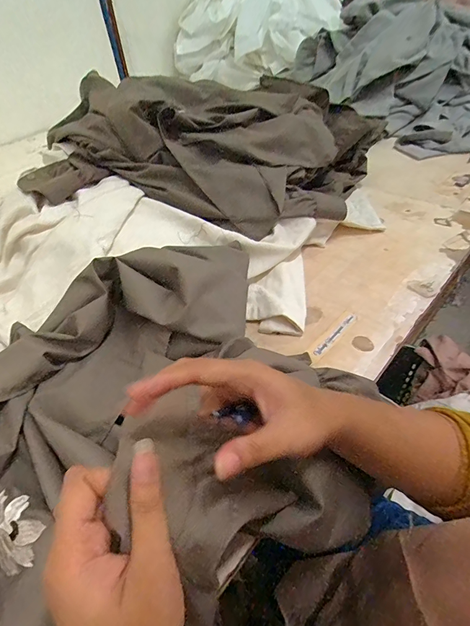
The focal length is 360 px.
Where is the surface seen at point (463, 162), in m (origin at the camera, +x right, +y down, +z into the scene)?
(0.496, -0.328, 0.781)

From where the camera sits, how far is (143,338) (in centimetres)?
42.8

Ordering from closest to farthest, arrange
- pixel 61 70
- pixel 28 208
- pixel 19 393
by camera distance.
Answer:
pixel 19 393, pixel 28 208, pixel 61 70

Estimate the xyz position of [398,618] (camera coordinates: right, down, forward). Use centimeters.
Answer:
(11.8, 22.0, 25.9)

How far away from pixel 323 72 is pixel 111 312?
3.669 ft

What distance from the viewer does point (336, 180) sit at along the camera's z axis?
0.67 m

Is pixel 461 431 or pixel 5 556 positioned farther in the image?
pixel 461 431

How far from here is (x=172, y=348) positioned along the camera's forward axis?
412 mm

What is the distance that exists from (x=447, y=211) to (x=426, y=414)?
1.513 ft

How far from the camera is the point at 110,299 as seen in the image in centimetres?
41.4

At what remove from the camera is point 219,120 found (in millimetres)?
589

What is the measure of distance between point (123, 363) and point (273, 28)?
131.2 cm

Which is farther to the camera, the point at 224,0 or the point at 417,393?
the point at 224,0

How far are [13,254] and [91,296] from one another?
193 millimetres

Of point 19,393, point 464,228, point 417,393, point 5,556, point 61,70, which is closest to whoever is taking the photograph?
point 5,556

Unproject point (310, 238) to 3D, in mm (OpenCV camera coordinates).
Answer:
(127, -123, 599)

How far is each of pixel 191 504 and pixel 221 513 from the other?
0.068ft

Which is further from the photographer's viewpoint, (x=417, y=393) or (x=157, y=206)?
(x=417, y=393)

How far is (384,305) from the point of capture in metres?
0.50

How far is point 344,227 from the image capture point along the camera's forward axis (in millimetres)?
620

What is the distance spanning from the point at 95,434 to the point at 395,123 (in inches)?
40.76

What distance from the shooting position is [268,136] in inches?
23.49

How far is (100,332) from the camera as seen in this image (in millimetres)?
418
